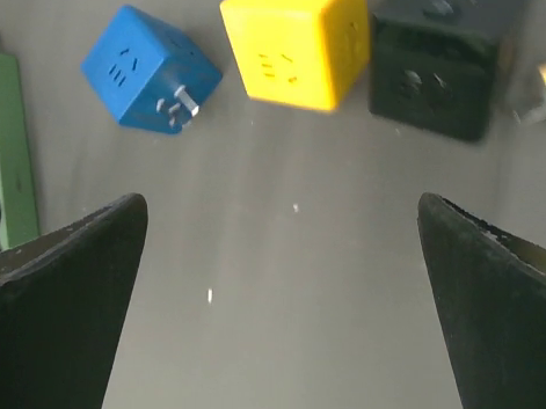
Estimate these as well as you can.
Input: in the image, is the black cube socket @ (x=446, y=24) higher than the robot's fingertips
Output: yes
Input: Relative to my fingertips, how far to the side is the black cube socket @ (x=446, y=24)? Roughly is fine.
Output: right: 66 millimeters
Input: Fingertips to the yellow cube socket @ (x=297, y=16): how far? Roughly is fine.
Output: 103 millimeters
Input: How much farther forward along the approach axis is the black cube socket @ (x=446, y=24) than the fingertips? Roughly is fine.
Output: 73 millimeters
